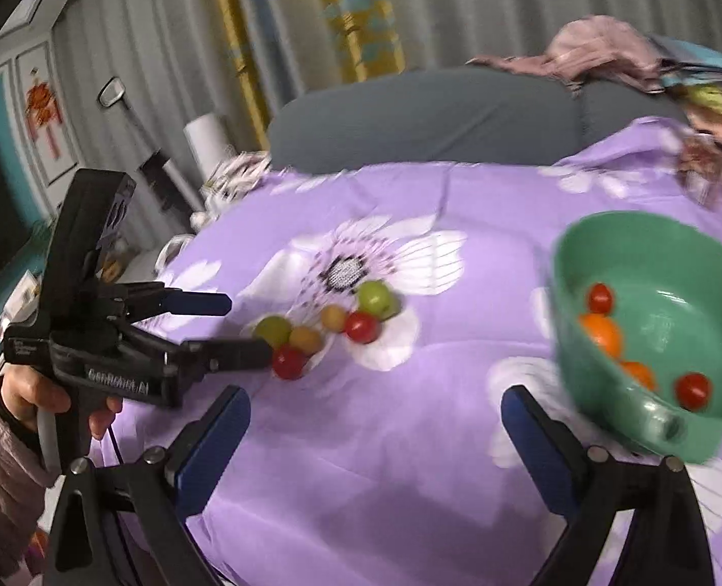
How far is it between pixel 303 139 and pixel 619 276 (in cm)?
73.7

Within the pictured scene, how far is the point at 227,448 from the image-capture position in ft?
0.290

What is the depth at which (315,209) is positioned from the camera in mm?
509

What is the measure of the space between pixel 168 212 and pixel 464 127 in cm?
139.2

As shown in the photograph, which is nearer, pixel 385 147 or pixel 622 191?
pixel 622 191

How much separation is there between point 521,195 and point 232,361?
0.427 metres

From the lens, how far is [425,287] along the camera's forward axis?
28.6 centimetres

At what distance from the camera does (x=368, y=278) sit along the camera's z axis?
0.316 meters

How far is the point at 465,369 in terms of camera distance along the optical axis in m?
0.194

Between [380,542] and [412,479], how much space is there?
1.83 inches

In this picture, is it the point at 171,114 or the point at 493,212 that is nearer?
the point at 493,212

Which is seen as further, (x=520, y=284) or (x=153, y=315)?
(x=520, y=284)

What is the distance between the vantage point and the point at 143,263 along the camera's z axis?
70.96 inches

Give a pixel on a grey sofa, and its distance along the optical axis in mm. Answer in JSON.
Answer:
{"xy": [429, 116], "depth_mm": 576}

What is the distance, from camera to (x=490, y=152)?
552 mm

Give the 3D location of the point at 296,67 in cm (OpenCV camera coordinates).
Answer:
(-25.0, -82.6, 91.2)

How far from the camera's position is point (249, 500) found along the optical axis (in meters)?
0.146

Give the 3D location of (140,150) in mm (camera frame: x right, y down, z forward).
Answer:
(-1352, -870, 1405)
